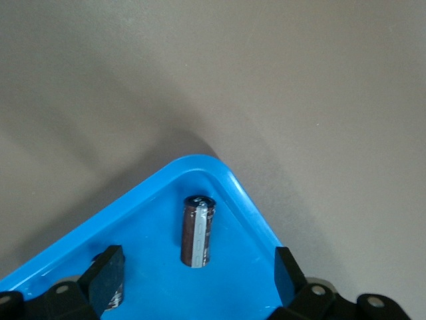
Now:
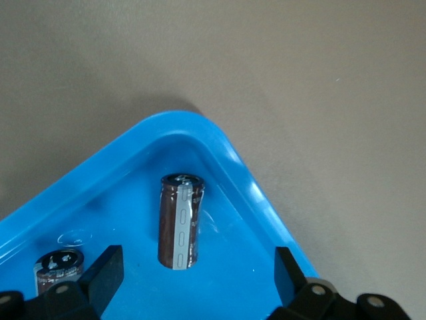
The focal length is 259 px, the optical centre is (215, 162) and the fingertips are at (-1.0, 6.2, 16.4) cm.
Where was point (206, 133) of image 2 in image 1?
[217, 170]
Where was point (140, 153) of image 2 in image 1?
[169, 184]
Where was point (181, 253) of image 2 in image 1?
[198, 255]
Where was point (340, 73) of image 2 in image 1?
[319, 119]
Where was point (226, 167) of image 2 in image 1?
[231, 193]
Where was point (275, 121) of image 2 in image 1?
[270, 156]
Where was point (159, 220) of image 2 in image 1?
[182, 230]
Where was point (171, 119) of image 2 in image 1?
[192, 160]
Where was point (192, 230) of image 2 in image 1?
[206, 238]
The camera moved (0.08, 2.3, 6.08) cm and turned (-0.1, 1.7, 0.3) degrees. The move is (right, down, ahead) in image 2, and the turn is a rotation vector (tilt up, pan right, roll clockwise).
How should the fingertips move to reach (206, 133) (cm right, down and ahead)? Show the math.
Same point in image 1: (217, 170)
Lens distortion: small
With the camera's turn undone = (217, 170) rotated by (0.1, -1.7, -0.3) degrees = (209, 170)
Disparity in y = 170 - 133 = 37 px
Pixels from centre = 170 - 162 = 8 px
Depth = (focal length * move down - pixels from centre * move ahead) / disparity = (259 * 2.3 - 8 * 6.08) / 37 = (595.7 - 48.64) / 37 = 547.06 / 37 = 14.8 cm
Right of the camera = (x - centre x) * depth / focal length = (206 - 215) * 14.8 / 259 = -0.5 cm
Down from the camera = (y - centre y) * depth / focal length = (133 - 162) * 14.8 / 259 = -1.7 cm
Offset = (right, down, depth) - fingertips = (-0.5, -1.7, 14.8) - (-1.0, 6.2, 16.4) = (0.5, -7.9, -1.6) cm
Between the fingers? no
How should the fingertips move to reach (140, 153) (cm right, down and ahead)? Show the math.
Same point in image 1: (169, 184)
Lens distortion: small
With the camera's turn undone = (169, 184) rotated by (0.1, -1.7, -0.3) degrees = (161, 184)
Disparity in y = 184 - 153 = 31 px
Pixels from centre = 184 - 162 = 22 px
Depth = (focal length * move down - pixels from centre * move ahead) / disparity = (259 * 2.3 - 22 * 6.08) / 31 = (595.7 - 133.76) / 31 = 461.94 / 31 = 14.9 cm
Right of the camera = (x - centre x) * depth / focal length = (140 - 215) * 14.9 / 259 = -4.3 cm
Down from the camera = (y - centre y) * depth / focal length = (153 - 162) * 14.9 / 259 = -0.5 cm
Offset = (right, down, depth) - fingertips = (-4.3, -0.5, 14.9) - (-1.0, 6.2, 16.4) = (-3.3, -6.7, -1.5) cm
Between the fingers? no
